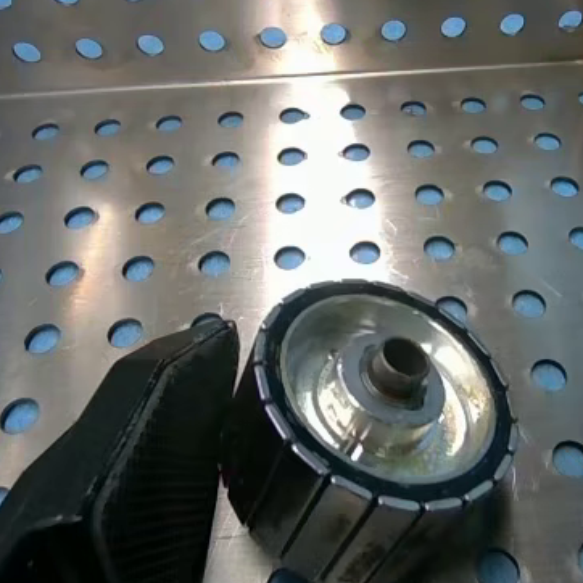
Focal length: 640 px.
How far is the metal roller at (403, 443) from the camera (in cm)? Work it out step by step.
True size ~ 3.9 cm
Opposite edges: (224, 437), (513, 448)
Size in pixels = sqrt((513 - 224)**2 + (448 - 437)**2) = 289 px
Depth = focal length * true size / size in pixels = 640 * 3.9 / 289 = 8.6 cm
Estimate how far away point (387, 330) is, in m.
0.10
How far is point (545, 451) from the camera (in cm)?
10.6
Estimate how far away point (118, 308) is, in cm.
12.5
